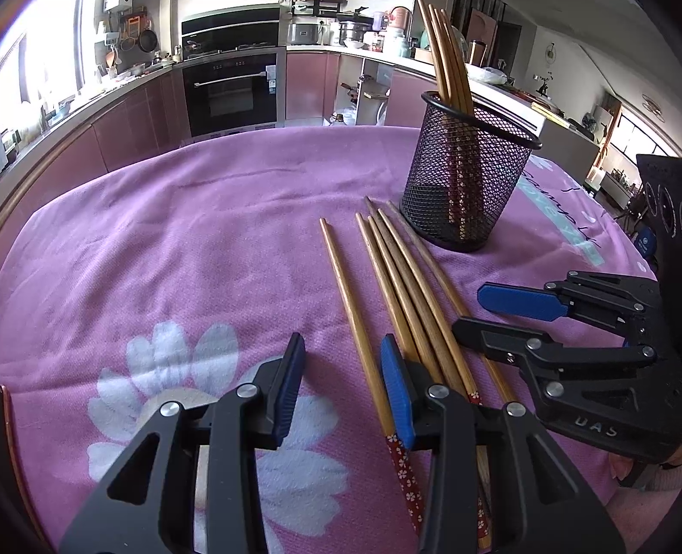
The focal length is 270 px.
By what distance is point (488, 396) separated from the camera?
110 mm

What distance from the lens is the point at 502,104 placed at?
20.94 inches

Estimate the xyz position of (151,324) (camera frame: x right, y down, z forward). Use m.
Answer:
(-0.106, 0.026, 0.118)

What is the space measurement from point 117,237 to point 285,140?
0.188 meters

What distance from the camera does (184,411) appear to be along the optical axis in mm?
65

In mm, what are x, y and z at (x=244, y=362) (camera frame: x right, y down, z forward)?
(-46, 41, 115)

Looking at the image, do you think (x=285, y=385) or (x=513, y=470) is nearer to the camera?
(x=513, y=470)

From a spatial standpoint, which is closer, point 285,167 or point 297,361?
point 297,361

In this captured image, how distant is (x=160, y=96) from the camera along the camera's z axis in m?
1.072

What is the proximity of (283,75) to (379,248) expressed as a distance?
2159mm

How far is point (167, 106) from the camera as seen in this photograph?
128.1cm

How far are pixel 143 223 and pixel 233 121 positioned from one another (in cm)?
214.2

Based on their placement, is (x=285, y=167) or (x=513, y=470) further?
(x=285, y=167)

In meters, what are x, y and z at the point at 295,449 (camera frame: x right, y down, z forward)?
(-0.019, 0.072, 0.093)

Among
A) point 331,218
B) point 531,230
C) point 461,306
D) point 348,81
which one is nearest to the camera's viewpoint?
point 461,306

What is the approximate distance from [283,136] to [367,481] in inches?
11.57

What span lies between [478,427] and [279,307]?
0.108 m

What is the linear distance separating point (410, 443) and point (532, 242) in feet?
0.719

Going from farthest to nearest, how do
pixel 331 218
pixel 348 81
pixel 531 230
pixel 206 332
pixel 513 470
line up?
pixel 348 81, pixel 531 230, pixel 331 218, pixel 206 332, pixel 513 470

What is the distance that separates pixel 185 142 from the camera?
5.573 ft

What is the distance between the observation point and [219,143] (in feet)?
0.753

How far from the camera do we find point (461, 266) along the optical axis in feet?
0.550

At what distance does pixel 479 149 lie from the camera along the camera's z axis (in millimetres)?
123
